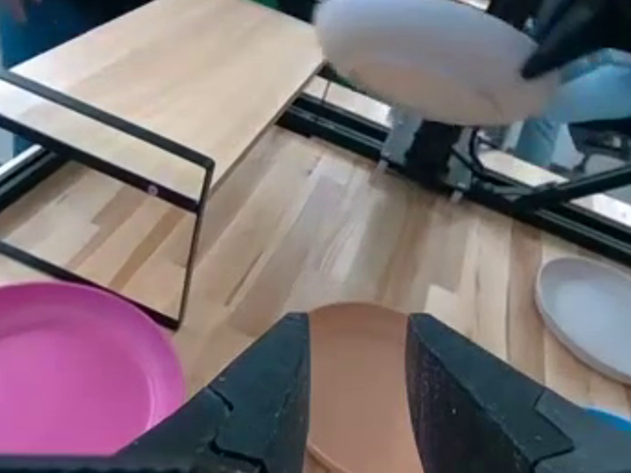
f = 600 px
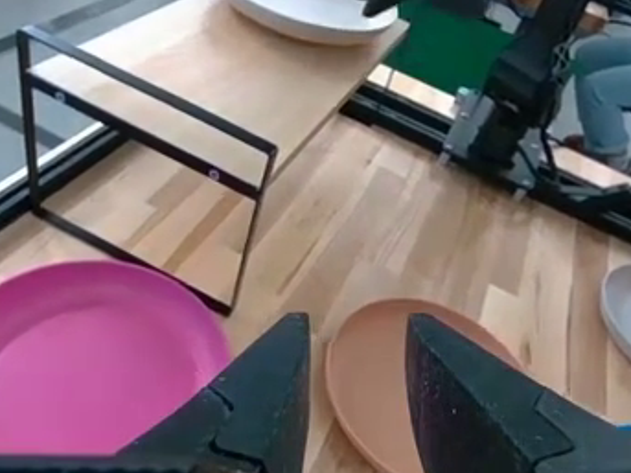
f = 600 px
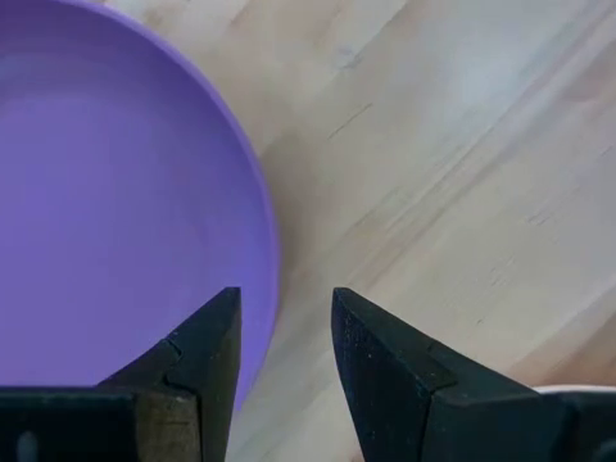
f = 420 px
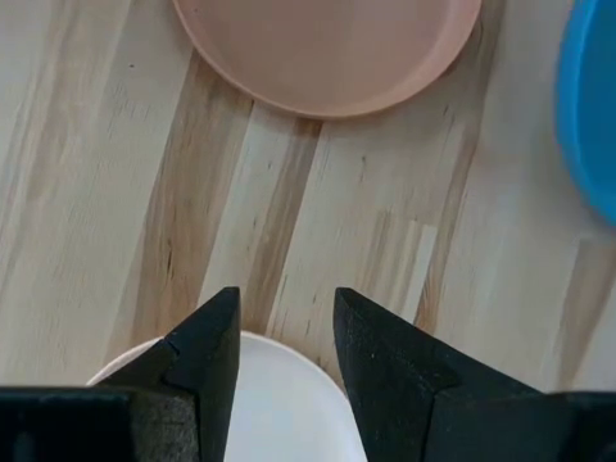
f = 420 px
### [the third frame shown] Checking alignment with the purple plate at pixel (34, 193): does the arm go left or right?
left

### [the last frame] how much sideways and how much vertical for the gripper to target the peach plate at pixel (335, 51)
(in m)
0.040 meters to the right, then 0.074 meters up

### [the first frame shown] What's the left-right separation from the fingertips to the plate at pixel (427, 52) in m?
0.068 meters to the right

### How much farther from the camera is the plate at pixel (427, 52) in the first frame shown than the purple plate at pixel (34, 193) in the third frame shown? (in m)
0.229 meters

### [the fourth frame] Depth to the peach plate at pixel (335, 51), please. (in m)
0.257 meters

